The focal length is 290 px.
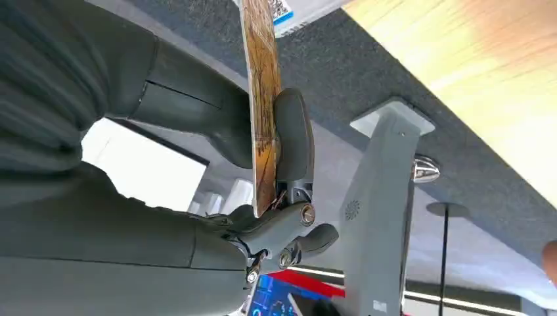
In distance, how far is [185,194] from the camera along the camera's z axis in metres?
2.555

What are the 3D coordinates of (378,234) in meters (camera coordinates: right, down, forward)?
(0.400, 0.300, 1.138)

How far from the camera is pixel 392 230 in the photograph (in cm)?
118.0

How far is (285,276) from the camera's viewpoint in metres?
1.154

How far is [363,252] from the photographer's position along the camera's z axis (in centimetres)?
108.0

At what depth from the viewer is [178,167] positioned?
2.563 meters

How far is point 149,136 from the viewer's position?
2492 millimetres

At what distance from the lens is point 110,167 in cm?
227.9

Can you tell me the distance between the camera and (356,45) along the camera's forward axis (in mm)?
1103

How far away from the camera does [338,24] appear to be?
3.400 ft

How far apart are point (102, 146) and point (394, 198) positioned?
2.206m

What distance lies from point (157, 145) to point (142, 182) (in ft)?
1.140

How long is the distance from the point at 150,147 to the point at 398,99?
80.75 inches

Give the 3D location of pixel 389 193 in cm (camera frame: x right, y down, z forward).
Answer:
(47.8, 14.4, 122.4)

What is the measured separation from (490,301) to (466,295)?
0.329m

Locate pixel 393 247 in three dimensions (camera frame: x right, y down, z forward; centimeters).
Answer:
(46.6, 35.6, 115.6)
